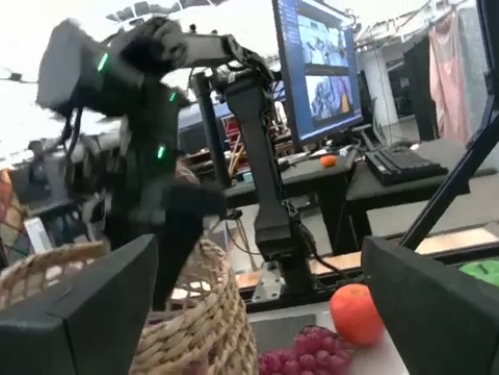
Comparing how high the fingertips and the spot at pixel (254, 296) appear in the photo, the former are higher.
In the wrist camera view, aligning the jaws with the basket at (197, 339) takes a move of 3.5 centimetres left and 12.9 centimetres down.
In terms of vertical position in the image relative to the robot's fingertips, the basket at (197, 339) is further down.
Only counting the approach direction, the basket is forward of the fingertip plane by 9.6 centimetres.
